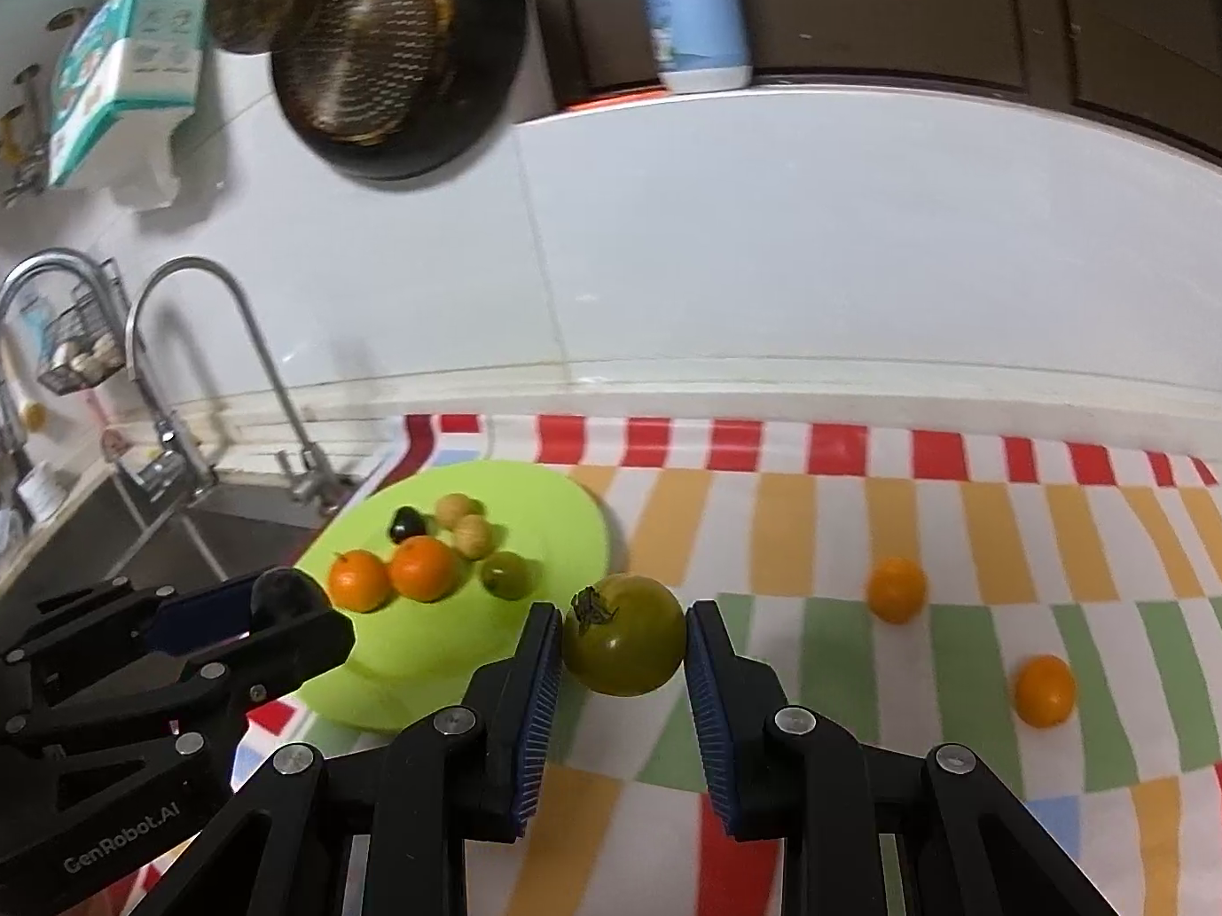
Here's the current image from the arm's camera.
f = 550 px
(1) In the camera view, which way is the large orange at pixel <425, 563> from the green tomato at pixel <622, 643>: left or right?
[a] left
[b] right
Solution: a
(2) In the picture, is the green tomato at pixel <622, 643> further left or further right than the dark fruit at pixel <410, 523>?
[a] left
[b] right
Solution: b
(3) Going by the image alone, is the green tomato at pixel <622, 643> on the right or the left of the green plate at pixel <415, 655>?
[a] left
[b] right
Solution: b
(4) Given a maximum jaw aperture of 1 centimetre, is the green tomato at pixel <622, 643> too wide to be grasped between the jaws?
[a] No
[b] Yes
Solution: b
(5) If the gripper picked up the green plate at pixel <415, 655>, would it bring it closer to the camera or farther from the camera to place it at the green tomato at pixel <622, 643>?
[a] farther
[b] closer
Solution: b
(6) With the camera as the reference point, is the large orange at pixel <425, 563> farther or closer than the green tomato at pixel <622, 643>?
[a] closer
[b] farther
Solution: b
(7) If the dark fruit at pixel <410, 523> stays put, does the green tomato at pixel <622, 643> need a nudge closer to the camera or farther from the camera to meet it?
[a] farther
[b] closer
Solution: a
